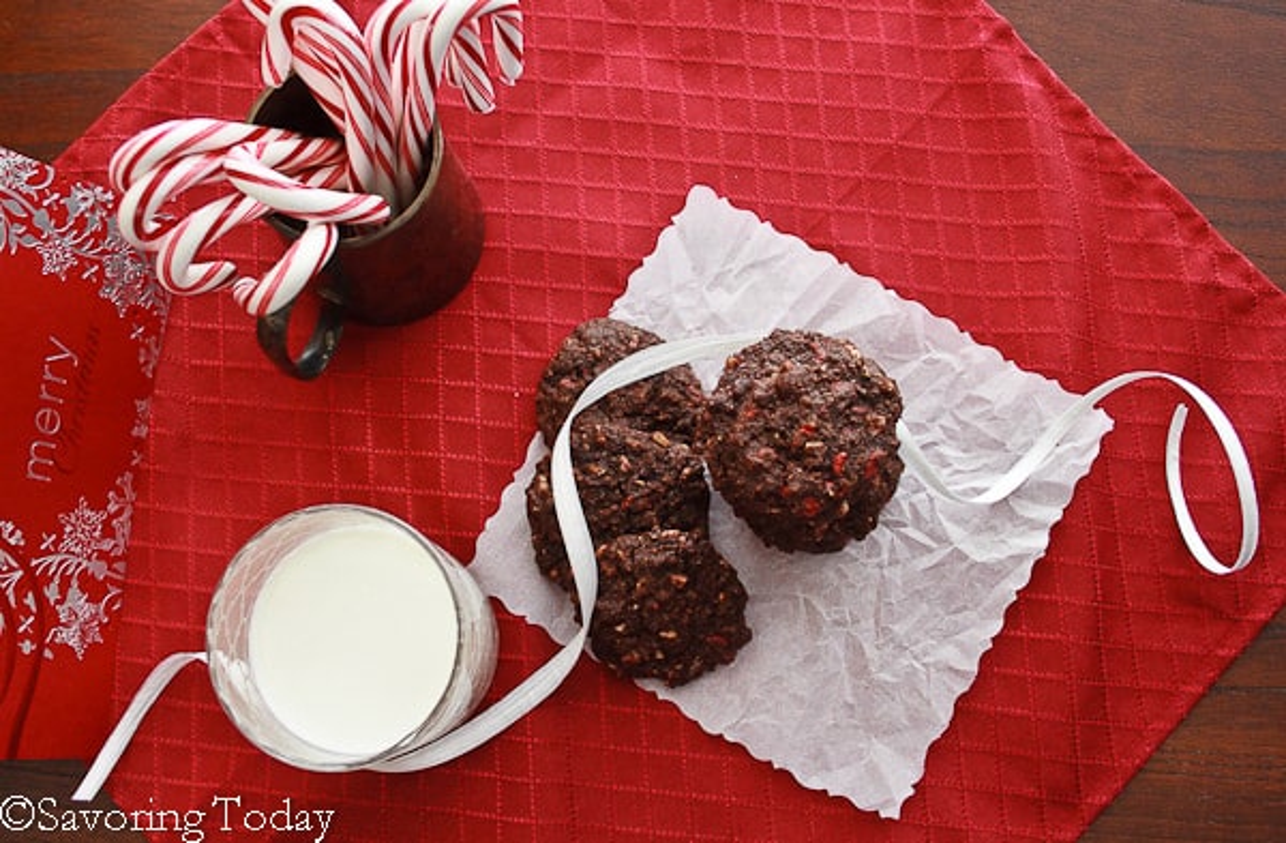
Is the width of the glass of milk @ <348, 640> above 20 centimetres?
Nope
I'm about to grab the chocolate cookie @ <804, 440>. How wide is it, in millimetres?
About 68 millimetres.
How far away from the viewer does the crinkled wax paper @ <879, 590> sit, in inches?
Roughly 22.9 inches.
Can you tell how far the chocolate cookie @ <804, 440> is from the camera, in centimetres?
The camera is 53.3 centimetres from the chocolate cookie @ <804, 440>.
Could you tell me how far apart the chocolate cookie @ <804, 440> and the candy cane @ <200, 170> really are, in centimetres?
~19.1 centimetres
